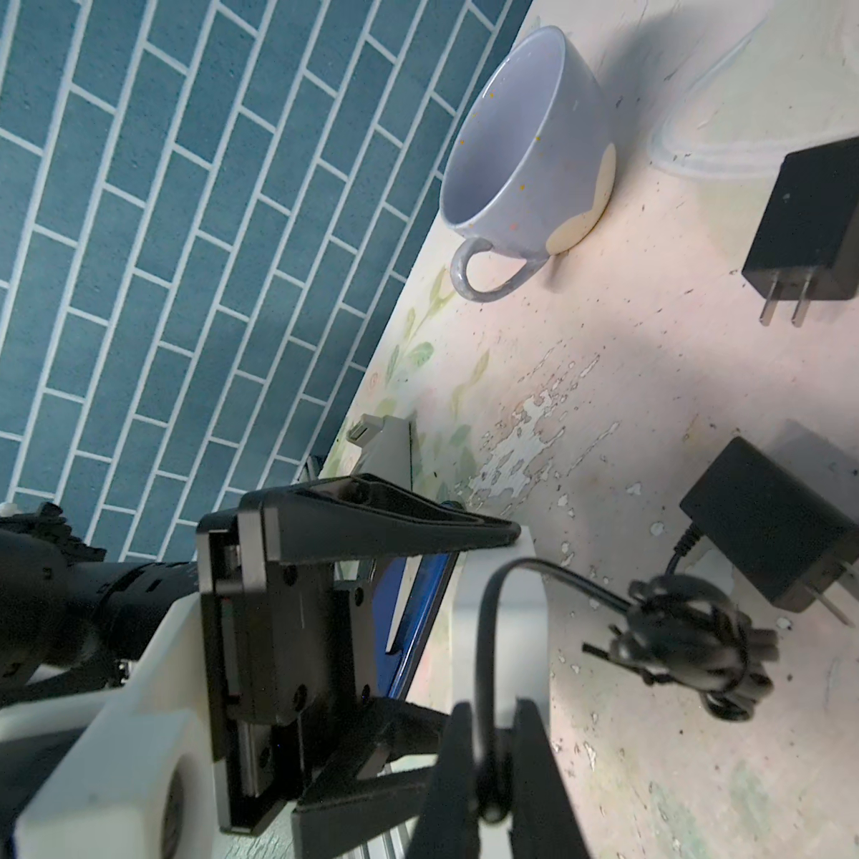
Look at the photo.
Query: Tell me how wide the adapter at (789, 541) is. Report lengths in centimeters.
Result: ~3.4 centimeters
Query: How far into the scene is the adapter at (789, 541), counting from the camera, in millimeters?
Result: ~160 millimeters
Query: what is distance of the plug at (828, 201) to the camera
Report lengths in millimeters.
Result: ~181 millimeters
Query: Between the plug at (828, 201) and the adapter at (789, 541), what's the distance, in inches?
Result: ~4.8 inches
